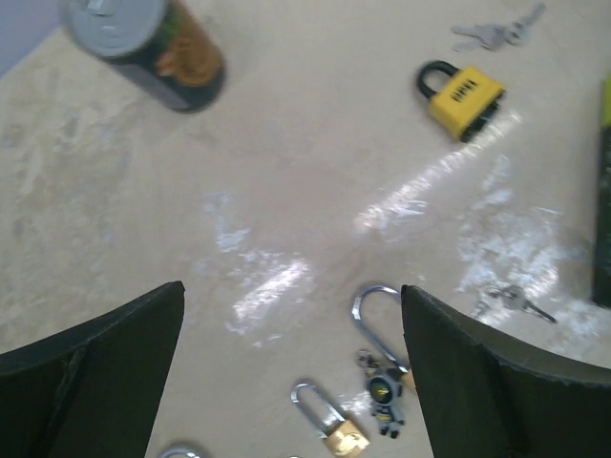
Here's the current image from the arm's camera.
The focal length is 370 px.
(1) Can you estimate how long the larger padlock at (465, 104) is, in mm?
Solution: About 67 mm.
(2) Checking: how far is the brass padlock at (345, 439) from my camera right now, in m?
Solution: About 0.301 m.
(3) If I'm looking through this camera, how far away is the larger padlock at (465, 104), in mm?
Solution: About 280 mm.
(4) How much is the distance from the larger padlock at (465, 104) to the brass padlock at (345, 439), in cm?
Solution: About 28.1 cm.
